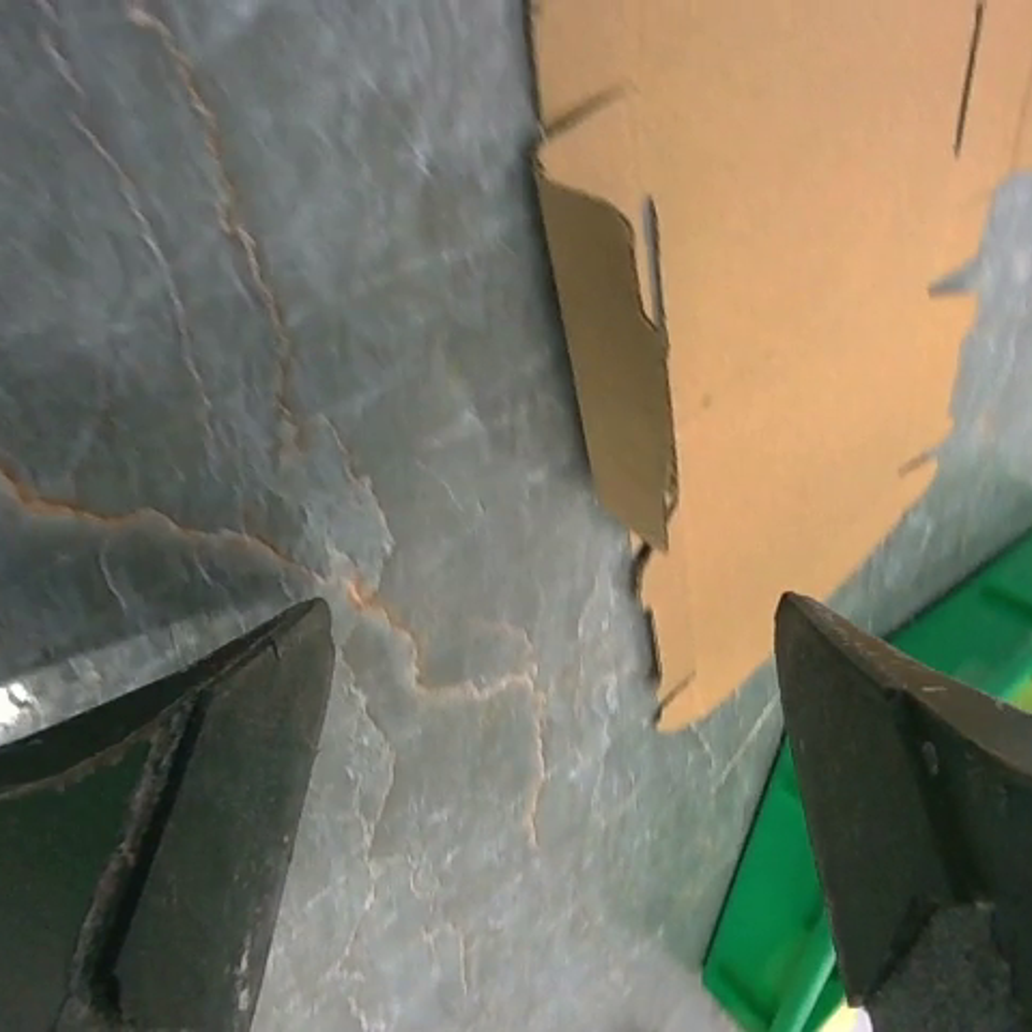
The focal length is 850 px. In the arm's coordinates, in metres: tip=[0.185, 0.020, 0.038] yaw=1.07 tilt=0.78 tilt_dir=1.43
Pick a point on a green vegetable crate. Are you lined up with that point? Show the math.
Green vegetable crate: at (994, 633)
Where the gripper would land if lowered straight down: (429, 540)
Gap right in the picture ≈ 0.304 m
Gap up in the picture ≈ -0.196 m
Picture right, in the arm's axes = (cos(yaw), sin(yaw)) = (cos(1.07), sin(1.07)) = (0.480, 0.877)
Picture up, in the arm's axes = (-sin(yaw), cos(yaw)) = (-0.877, 0.480)
Move = gap right × picture right + gap up × picture up = 0.304 × (0.480, 0.877) + (-0.196) × (-0.877, 0.480) = (0.318, 0.173) m
New position = tip + move = (0.185, 0.020) + (0.318, 0.173) = (0.503, 0.193) m
Length of the move = √(0.318² + 0.173²) = 0.362 m
Lined up (within 0.02 m)? 0.362 ≥ 0.02, so no
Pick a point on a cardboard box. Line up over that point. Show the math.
Cardboard box: at (766, 170)
Where the gripper would land if lowered straight down: (429, 540)
Gap right in the picture ≈ 0.097 m
Gap up in the picture ≈ 0.056 m
Picture right, in the arm's axes = (cos(yaw), sin(yaw)) = (cos(1.07), sin(1.07)) = (0.480, 0.877)
Picture up, in the arm's axes = (-sin(yaw), cos(yaw)) = (-0.877, 0.480)
Move = gap right × picture right + gap up × picture up = 0.097 × (0.480, 0.877) + 0.056 × (-0.877, 0.480) = (-0.003, 0.112) m
New position = tip + move = (0.185, 0.020) + (-0.003, 0.112) = (0.182, 0.132) m
Length of the move = √((-0.003)² + 0.112²) = 0.112 m
Lined up to begin with (within 0.02 m)? 0.112 ≥ 0.02, so no
